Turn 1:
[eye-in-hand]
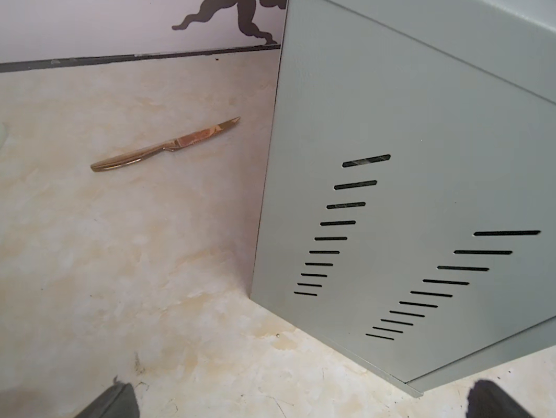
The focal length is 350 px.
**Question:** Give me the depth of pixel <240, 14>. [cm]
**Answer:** Looks like 64.7 centimetres.

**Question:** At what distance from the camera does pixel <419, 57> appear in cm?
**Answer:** I'd estimate 13.1 centimetres.

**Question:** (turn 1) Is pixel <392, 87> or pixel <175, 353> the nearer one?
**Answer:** It looks like pixel <392, 87> is nearer.

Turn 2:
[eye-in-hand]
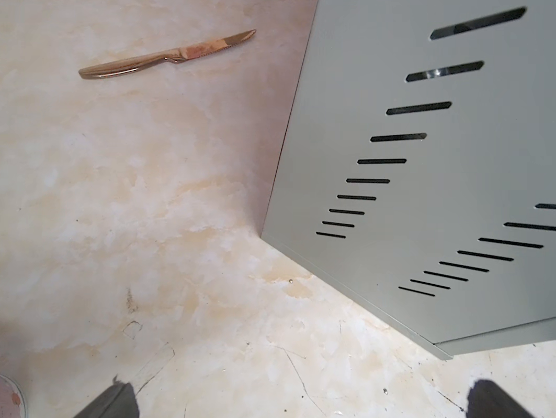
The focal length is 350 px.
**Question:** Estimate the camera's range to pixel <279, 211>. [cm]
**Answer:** Pixel <279, 211> sits about 28.8 centimetres away.

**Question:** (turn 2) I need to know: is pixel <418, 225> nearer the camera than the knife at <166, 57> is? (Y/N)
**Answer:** Y

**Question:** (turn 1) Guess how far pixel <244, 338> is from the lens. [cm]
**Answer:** The depth is 38.7 centimetres.

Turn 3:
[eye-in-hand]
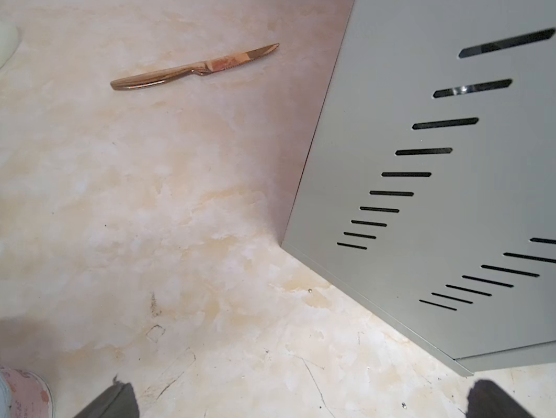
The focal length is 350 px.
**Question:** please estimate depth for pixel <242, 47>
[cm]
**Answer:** Somewhere near 47.2 centimetres.

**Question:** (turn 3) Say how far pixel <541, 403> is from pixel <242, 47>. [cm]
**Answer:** Roughly 50.1 centimetres in a straight line.

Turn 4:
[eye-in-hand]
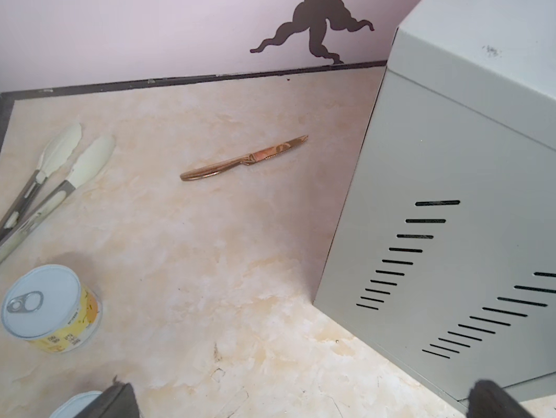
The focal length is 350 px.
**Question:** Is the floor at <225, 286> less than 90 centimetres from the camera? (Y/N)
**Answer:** Y

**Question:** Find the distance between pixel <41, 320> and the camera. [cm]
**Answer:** The depth is 37.4 centimetres.

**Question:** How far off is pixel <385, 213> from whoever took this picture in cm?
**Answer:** Looks like 24.4 centimetres.

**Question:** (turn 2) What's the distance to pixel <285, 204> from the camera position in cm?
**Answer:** Depth: 27.4 centimetres.

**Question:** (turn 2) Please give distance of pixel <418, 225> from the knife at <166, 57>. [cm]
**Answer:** 35.8 centimetres or so.

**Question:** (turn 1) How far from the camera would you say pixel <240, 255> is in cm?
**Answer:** I'd estimate 43.7 centimetres.

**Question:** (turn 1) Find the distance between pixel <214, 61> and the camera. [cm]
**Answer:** About 62.6 centimetres.

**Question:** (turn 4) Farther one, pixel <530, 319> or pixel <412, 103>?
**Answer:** That's pixel <530, 319>.

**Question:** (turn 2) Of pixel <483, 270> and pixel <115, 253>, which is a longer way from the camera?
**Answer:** Pixel <115, 253>, I'd say.

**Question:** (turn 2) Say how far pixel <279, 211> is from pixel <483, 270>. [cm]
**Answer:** roughly 15.2 centimetres

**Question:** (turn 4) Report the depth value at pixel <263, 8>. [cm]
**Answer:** I'd say 62.5 centimetres.

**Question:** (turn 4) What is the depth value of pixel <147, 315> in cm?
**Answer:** Depth: 43.7 centimetres.

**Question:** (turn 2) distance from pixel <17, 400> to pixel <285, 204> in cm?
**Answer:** ~23.8 centimetres

